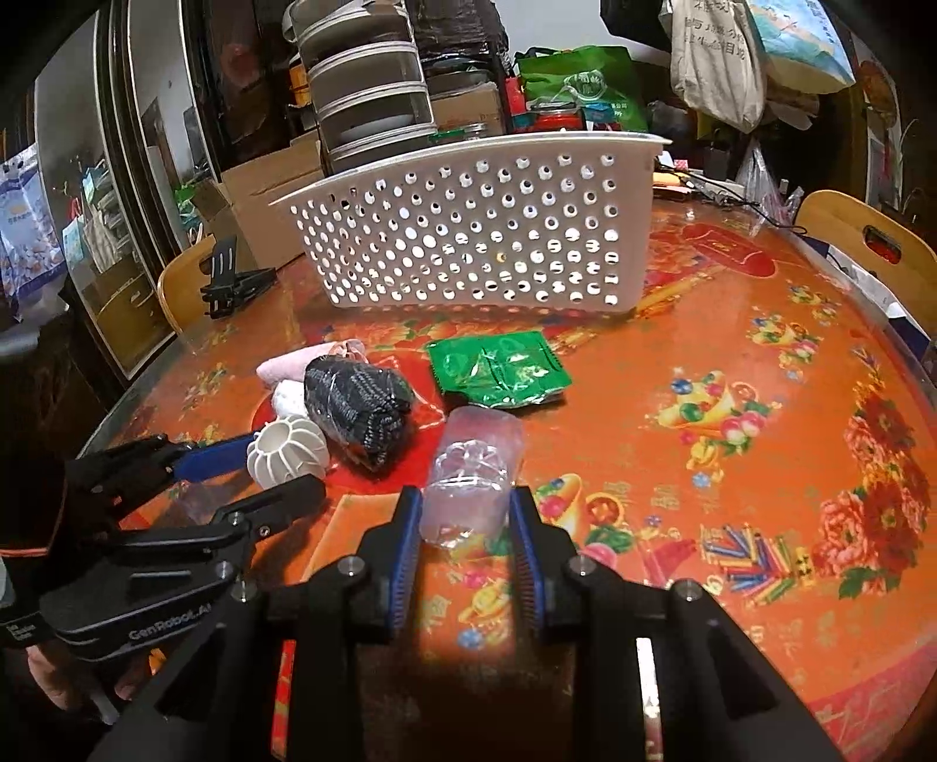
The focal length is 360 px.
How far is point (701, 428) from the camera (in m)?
0.15
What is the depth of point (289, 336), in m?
0.31
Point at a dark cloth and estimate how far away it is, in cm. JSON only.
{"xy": [362, 403], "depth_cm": 15.5}
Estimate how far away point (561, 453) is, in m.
0.16
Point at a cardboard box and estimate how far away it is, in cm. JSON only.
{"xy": [479, 104], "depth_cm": 79.8}
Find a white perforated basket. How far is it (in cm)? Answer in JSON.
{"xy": [534, 220], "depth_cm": 18.8}
